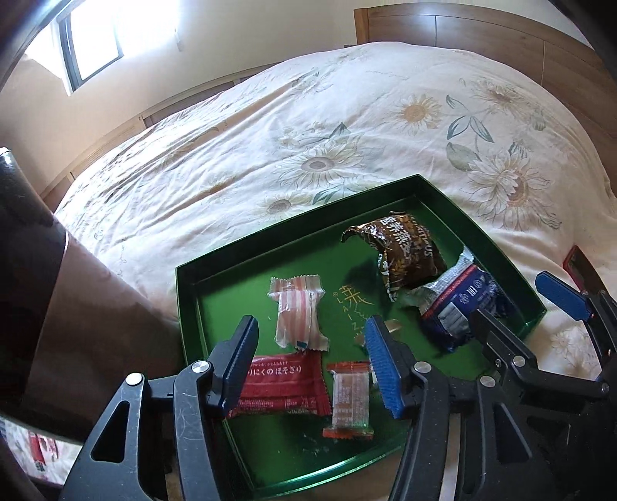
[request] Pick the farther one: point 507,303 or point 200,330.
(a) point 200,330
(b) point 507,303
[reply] (a) point 200,330
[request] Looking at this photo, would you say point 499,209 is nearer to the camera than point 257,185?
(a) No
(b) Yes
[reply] (b) Yes
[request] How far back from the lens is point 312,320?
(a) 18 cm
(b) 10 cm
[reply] (a) 18 cm
